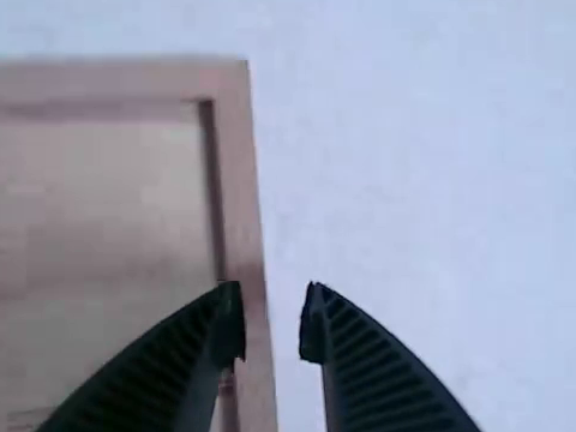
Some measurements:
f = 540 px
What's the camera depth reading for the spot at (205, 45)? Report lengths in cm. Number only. 16.9
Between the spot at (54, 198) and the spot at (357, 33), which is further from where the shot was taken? spot at (357, 33)
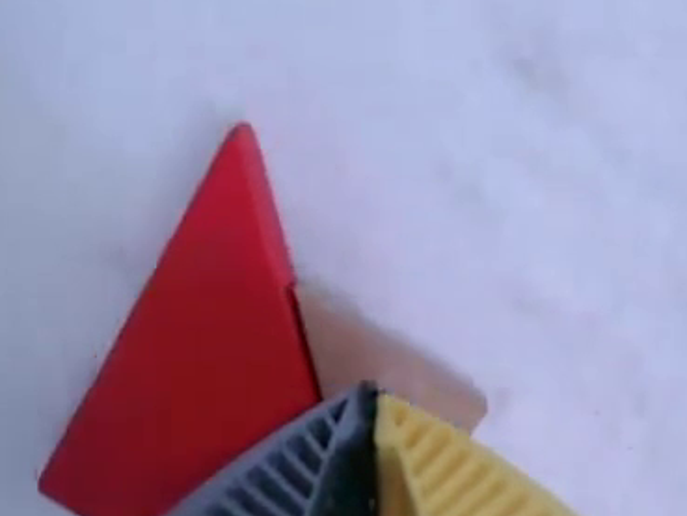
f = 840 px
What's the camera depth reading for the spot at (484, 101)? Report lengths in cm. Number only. 12.3
